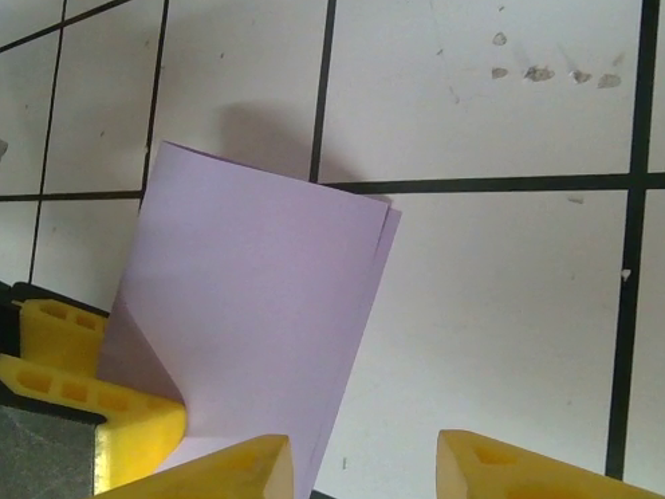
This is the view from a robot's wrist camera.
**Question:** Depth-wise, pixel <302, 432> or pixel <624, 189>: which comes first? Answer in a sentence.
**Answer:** That would be pixel <624, 189>.

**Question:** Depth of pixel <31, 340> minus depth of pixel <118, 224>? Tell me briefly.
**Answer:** Around -5.8 cm, I think.

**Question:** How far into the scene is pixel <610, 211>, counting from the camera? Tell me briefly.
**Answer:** About 12.6 cm from the camera.

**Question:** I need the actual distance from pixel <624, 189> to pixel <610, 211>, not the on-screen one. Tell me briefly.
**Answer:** Roughly 0.6 cm.

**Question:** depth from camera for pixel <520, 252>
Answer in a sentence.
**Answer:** It's roughly 13.8 cm from the lens.

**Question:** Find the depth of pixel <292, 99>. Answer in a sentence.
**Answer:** Pixel <292, 99> sits about 19.4 cm away.

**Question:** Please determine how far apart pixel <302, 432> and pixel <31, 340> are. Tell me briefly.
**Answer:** ~10.7 cm

